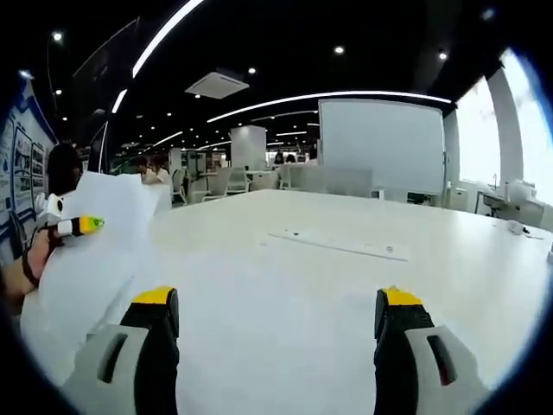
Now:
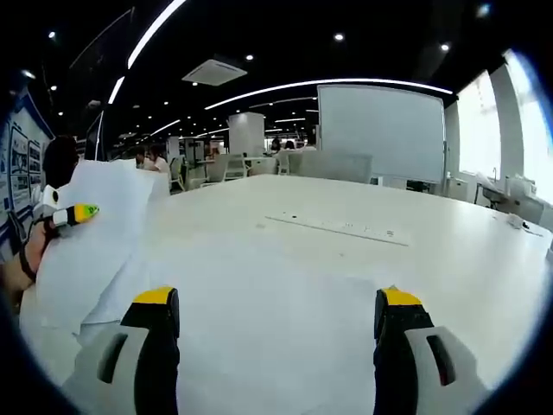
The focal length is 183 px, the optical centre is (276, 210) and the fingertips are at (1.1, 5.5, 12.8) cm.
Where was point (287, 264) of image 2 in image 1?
[289, 281]
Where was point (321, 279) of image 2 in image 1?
[322, 295]
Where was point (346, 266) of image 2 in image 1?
[347, 281]
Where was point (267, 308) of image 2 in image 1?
[269, 322]
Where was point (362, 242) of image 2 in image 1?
[362, 258]
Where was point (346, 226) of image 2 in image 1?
[346, 243]
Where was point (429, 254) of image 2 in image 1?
[429, 268]
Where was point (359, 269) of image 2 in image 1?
[358, 285]
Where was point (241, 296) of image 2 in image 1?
[243, 310]
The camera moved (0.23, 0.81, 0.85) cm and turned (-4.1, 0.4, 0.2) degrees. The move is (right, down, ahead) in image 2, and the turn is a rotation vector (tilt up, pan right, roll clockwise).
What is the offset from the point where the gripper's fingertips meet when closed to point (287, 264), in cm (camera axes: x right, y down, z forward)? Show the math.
Same point in image 1: (289, 281)
Lens distortion: small
Without the rotation = (289, 281) rotated by (4.1, -0.4, -0.2) degrees = (288, 266)
Shift in y = 266 − 264 = 2 px, too small to triangulate
Depth ≈ 23.1 cm
Right of the camera ≈ 1.4 cm
Down from the camera ≈ 7.0 cm
Offset = (right, down, depth) − fingertips = (1.4, 7.0, 23.1) − (1.1, 5.5, 12.8) = (0.3, 1.5, 10.3) cm
Is that point where the fingertips would close? no
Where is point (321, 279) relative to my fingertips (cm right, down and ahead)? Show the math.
Same point in image 1: (322, 295)
Lens distortion: small
Without the rotation = (322, 295) rotated by (4.1, -0.4, -0.2) degrees = (320, 279)
Shift in x = 320 − 321 = -1 px, too small to triangulate
Depth ≈ 19.8 cm
Right of the camera ≈ 5.2 cm
Down from the camera ≈ 8.1 cm
Offset = (right, down, depth) − fingertips = (5.2, 8.1, 19.8) − (1.1, 5.5, 12.8) = (4.1, 2.6, 7.0) cm
Is that point where the fingertips would close? no
